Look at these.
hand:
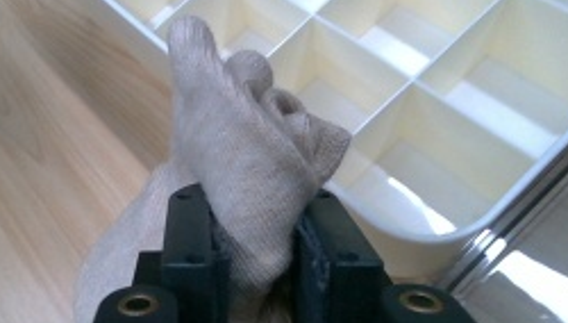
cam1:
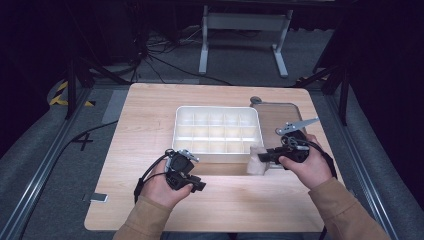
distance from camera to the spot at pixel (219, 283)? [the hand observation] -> Looks like 77 millimeters.
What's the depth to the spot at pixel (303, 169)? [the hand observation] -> The depth is 92 millimeters.
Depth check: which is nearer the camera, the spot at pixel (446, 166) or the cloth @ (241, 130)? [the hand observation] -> The cloth @ (241, 130), by the look of it.
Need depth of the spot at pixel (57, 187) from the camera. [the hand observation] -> It's 272 millimeters away.
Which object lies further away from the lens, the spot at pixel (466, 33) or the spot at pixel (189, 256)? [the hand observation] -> I'd go with the spot at pixel (466, 33).
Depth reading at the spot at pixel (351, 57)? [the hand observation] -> It's about 242 millimeters away.
